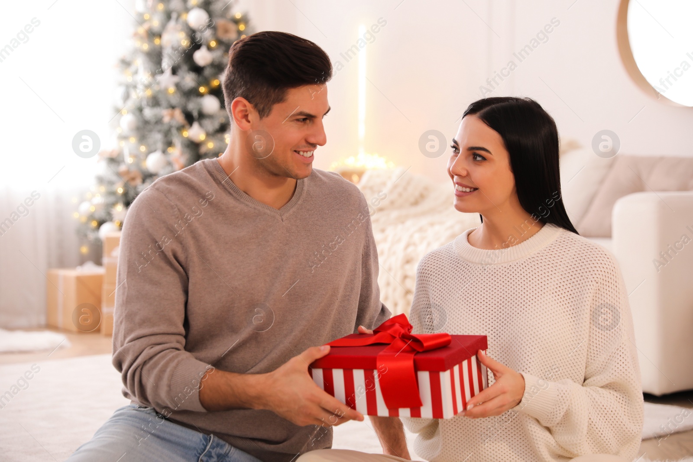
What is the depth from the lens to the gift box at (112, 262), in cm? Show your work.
Edges: (112, 232), (107, 283)
Real size across the line of sight: about 32.4 cm
Size in pixels = sqrt((112 - 107)^2 + (283 - 232)^2) = 51 px
Focal length: about 640 px
Distance from the camera = focal length * real size / size in pixels = 640 * 32.4 / 51 = 406.6 cm
